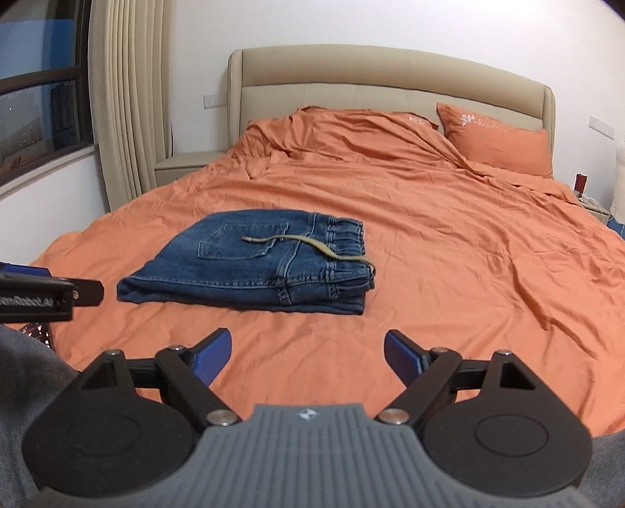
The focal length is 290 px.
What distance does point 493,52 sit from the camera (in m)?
1.080

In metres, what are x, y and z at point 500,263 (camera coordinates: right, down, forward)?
(0.352, 0.002, 0.460)

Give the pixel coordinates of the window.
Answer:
(39, 106)

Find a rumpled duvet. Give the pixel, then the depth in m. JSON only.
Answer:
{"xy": [352, 133], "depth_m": 1.111}

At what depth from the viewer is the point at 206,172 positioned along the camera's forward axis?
92.0 cm

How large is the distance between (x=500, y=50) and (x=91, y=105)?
2.263 meters

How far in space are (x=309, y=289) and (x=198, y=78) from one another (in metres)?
1.727

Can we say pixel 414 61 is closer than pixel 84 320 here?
No

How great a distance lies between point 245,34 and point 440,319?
5.749ft

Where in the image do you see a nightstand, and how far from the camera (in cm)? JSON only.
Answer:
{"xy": [184, 166], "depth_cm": 141.2}

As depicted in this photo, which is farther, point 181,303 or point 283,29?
point 283,29

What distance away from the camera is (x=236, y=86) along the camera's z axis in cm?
135.4

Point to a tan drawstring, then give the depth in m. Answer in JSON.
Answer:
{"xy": [322, 247], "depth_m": 0.418}

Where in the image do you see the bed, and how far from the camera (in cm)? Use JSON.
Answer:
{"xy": [449, 250], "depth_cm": 51.0}

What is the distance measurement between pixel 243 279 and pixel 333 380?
0.175 meters

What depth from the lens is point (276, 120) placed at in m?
1.280

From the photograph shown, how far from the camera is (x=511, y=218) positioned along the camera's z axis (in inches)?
25.21

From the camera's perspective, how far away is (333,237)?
1.519 ft

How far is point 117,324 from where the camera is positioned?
0.309 m

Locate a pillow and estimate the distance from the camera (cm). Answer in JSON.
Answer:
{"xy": [496, 141], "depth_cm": 108.1}

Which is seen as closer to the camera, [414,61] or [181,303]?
[181,303]

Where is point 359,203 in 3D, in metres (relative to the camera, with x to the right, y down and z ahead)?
(0.118, -0.143, 0.695)

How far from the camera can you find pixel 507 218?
64.7cm
